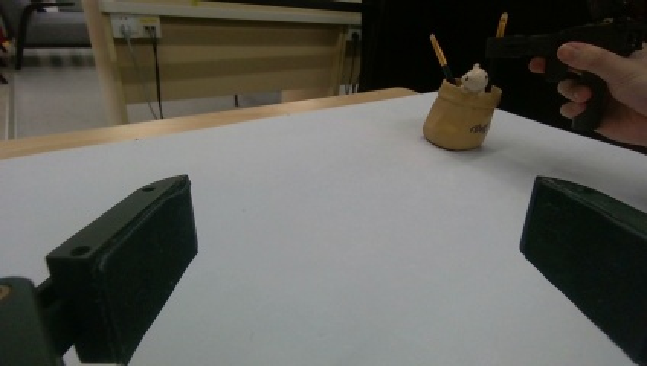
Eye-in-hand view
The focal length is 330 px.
> How long would a straight line from the surface at (397, 304) to the surface at (113, 95) be?
1608 millimetres
> How far is the surface at (537, 142) from the surface at (226, 299)?
494 millimetres
> Say the depth of the surface at (113, 95).
1420 millimetres
> If I'm looking through this camera, how far away is the surface at (131, 96)?
1394 millimetres
> Is the surface at (537, 142) more in the foreground than the surface at (226, 299)?
no
> distance from camera to the surface at (217, 256)?
223 millimetres
> i need the depth for the surface at (630, 298)
69 millimetres
